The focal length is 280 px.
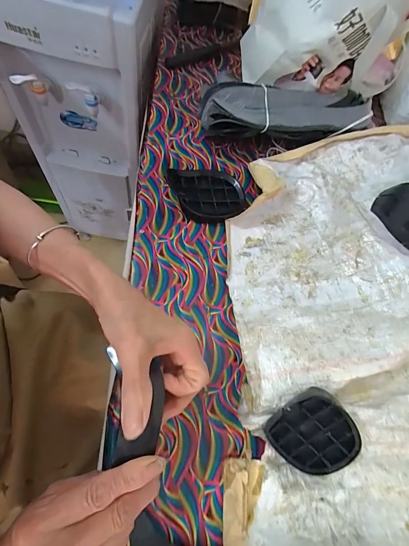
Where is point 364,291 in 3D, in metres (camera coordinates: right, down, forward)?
(0.222, 0.025, 0.394)

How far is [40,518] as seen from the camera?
0.187m

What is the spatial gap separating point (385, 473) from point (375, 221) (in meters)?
0.341

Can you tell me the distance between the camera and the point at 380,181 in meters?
0.479

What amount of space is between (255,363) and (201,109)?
0.432 metres

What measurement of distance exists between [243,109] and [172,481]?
53.8cm

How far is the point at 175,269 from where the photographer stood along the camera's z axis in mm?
404

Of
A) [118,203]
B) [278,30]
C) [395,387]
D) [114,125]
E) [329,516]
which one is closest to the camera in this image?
[329,516]

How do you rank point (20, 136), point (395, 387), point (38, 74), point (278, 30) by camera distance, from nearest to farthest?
1. point (395, 387)
2. point (278, 30)
3. point (38, 74)
4. point (20, 136)

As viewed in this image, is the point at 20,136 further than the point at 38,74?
Yes

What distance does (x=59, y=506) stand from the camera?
0.193 meters

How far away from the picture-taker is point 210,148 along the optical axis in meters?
0.497

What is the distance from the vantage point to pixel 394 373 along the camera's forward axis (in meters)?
0.383

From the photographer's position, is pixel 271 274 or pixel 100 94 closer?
pixel 271 274

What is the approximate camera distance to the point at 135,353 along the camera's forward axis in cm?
21.9

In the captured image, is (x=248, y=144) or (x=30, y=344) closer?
(x=30, y=344)

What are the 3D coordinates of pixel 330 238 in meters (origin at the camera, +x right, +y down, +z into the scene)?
(0.197, -0.055, 0.445)

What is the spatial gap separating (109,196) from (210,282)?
60.0 centimetres

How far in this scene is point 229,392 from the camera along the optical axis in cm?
35.6

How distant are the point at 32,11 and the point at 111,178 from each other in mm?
374

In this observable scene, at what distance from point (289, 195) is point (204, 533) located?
1.545ft

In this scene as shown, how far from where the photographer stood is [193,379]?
25.1 centimetres

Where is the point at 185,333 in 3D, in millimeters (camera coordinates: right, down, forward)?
(-16, 53, 249)
